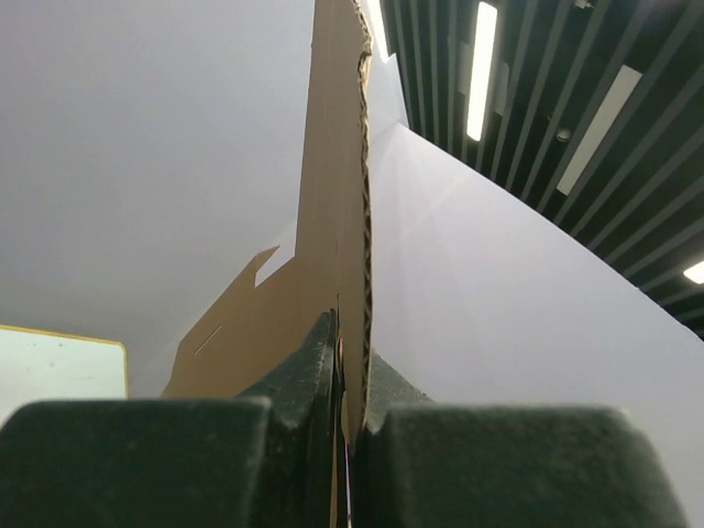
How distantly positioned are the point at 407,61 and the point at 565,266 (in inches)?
105.88

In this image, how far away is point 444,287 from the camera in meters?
0.91

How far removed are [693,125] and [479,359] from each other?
209.6 cm

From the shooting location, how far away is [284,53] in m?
0.76

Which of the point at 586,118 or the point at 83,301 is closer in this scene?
the point at 83,301

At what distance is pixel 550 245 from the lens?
86.4cm

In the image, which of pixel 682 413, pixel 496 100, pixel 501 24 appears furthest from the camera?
pixel 496 100

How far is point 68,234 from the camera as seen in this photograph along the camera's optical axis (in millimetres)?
680

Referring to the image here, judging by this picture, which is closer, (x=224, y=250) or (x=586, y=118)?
(x=224, y=250)

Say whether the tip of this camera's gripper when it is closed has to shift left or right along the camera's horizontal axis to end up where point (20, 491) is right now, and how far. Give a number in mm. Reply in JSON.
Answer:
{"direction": "left", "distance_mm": 20}

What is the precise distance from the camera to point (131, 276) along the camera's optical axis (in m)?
0.84

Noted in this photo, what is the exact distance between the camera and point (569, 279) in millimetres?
834

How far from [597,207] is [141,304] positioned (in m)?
2.94

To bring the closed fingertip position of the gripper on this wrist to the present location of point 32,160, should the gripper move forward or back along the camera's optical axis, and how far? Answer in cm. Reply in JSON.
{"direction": "forward", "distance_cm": 41.8}

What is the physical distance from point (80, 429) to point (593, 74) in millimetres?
2793

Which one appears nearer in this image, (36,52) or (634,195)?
(36,52)

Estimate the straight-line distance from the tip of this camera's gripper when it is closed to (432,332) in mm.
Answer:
771

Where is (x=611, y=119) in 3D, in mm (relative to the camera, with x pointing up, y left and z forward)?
(821, -1485, 2369)

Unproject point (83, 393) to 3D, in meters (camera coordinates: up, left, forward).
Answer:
(-0.224, 0.463, 0.757)

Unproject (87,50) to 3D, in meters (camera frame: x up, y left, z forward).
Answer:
(0.273, 0.322, 0.535)

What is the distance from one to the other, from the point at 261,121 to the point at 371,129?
330 millimetres

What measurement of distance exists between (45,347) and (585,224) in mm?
3287

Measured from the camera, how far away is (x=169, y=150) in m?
0.72

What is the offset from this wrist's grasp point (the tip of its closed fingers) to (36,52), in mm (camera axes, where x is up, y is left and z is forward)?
(270, 357, 348)

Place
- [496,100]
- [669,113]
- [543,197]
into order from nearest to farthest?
[669,113] → [496,100] → [543,197]

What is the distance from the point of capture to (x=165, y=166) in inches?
28.87

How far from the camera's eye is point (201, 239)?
920 millimetres
